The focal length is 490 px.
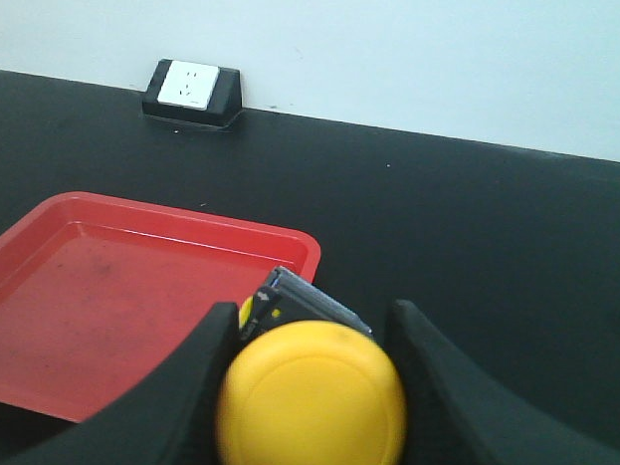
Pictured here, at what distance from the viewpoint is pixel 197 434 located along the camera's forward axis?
6.8cm

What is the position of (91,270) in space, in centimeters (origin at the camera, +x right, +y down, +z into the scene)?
(-23.0, 4.0, 52.6)

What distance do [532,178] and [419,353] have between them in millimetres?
712

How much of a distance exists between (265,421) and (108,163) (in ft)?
2.310

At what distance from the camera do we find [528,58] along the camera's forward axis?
2.375 feet

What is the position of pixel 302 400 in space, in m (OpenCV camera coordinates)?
(-0.001, 0.026, 0.077)

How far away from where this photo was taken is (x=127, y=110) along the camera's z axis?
2.786 ft

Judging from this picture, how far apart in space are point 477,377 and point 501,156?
755 millimetres

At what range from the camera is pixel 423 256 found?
575 mm

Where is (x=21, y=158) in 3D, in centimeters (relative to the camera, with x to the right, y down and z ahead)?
(-40.9, -10.5, 70.4)

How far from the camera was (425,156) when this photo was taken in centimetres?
76.7

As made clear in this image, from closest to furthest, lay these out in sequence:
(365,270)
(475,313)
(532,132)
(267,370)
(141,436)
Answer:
(141,436) → (267,370) → (475,313) → (365,270) → (532,132)

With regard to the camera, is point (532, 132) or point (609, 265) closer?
point (609, 265)

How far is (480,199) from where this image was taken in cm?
67.7

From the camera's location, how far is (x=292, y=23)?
2.543 ft

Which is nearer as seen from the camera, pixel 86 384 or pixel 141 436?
pixel 141 436

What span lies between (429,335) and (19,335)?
0.463 meters

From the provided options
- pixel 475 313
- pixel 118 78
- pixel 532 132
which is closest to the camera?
pixel 475 313

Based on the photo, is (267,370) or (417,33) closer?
(267,370)

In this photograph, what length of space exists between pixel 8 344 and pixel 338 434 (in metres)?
0.471

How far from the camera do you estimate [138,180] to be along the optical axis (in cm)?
67.3

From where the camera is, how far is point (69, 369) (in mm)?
428

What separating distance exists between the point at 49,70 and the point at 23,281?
597 millimetres
